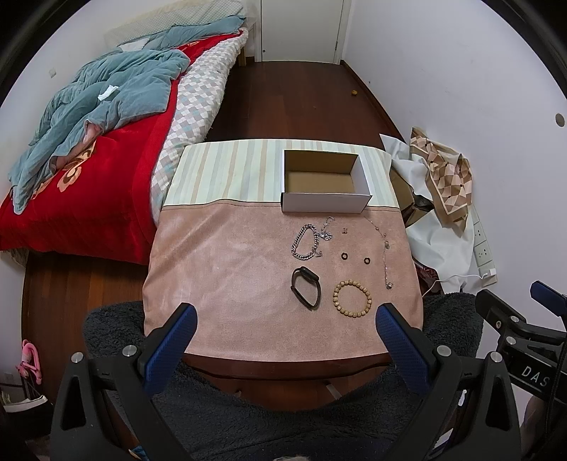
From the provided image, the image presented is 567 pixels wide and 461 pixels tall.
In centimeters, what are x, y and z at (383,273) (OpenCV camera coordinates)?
(20.7, 6.9, 41.9)

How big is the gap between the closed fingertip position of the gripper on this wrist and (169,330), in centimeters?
7.1

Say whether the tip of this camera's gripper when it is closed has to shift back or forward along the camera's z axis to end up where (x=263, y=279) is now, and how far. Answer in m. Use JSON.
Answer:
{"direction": "forward", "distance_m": 0.276}

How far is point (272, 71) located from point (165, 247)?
206.0 centimetres

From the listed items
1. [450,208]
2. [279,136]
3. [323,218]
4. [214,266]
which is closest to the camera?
[214,266]

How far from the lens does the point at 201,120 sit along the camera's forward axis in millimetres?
609

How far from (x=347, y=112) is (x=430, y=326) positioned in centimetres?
153.0

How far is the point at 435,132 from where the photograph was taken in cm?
84.0

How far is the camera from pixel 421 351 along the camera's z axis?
6.6cm

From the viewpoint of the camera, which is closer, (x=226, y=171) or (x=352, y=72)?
(x=226, y=171)

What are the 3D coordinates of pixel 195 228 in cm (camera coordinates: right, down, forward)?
(-19.1, -2.5, 43.6)

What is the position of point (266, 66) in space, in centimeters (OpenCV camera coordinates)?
(-19.4, -179.7, 171.1)

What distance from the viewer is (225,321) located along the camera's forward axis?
37.1cm

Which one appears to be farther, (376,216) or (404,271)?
(376,216)

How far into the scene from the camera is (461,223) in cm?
68.9

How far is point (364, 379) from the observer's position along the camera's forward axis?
723 millimetres

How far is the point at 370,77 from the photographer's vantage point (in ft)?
4.485

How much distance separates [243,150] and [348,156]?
10.79 inches

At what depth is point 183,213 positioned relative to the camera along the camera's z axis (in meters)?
0.456

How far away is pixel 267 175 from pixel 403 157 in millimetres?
800

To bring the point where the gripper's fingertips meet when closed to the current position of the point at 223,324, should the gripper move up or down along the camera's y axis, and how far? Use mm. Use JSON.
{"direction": "down", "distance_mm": 119}

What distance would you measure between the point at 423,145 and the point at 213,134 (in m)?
1.209

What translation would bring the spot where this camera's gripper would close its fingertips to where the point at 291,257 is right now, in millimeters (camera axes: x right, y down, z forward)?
(14, -2, 296)

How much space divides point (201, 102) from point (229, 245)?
1.928ft

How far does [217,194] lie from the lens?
0.480 m

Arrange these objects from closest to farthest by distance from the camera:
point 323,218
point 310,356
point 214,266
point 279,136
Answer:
1. point 310,356
2. point 214,266
3. point 323,218
4. point 279,136

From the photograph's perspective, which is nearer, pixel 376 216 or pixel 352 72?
pixel 376 216
